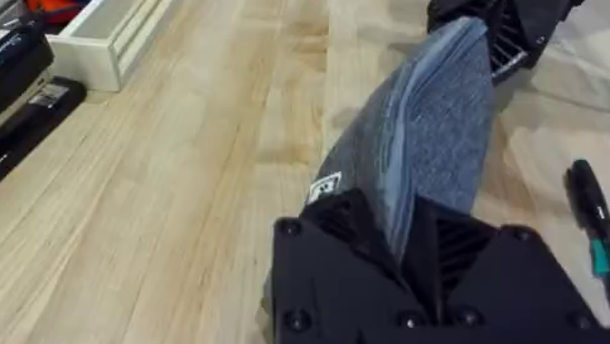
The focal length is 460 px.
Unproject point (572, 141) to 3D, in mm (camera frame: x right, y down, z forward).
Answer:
(197, -23, 358)

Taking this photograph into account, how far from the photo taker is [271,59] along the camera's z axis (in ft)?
1.34

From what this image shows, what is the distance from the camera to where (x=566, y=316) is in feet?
0.36

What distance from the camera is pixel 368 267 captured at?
124mm

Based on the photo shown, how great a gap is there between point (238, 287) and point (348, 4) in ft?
1.17

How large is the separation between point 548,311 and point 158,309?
0.605ft

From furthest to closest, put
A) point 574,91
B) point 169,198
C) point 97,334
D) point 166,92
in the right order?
point 574,91 → point 166,92 → point 169,198 → point 97,334

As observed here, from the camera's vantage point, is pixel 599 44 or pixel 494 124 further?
pixel 599 44

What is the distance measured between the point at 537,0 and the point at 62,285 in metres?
0.35

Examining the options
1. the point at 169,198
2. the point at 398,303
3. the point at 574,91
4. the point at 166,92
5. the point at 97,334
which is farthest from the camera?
the point at 574,91

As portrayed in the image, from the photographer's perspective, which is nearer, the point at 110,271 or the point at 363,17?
the point at 110,271

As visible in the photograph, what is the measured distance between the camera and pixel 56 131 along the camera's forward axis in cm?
32.1

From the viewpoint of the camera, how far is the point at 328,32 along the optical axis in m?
0.45

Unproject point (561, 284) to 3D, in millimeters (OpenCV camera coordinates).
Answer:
(63, 28, 119)

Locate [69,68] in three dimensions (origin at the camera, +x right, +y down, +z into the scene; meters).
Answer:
(-0.183, -0.081, 0.343)

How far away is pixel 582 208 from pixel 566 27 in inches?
10.48

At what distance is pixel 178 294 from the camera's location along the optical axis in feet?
0.79

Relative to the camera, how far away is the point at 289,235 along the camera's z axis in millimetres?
137

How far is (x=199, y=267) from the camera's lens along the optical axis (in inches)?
9.98

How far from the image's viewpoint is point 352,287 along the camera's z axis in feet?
0.38

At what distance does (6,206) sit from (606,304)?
0.35 metres

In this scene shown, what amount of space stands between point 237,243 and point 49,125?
172 mm
